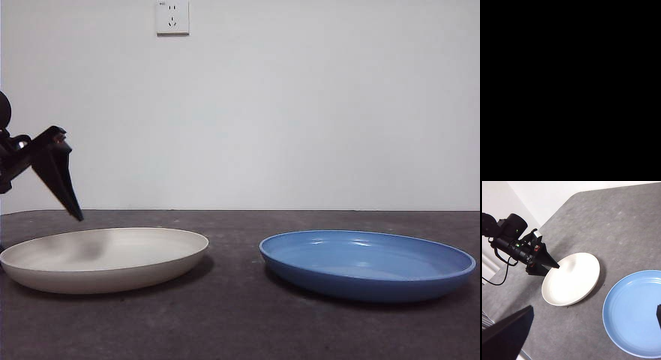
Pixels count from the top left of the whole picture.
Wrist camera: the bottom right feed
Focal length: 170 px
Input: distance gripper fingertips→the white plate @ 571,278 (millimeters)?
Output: about 422 millimeters
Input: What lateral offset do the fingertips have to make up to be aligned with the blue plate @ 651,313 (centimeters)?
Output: right: 12.3 centimeters
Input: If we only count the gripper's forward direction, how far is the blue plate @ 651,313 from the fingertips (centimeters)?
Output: about 20.4 centimeters
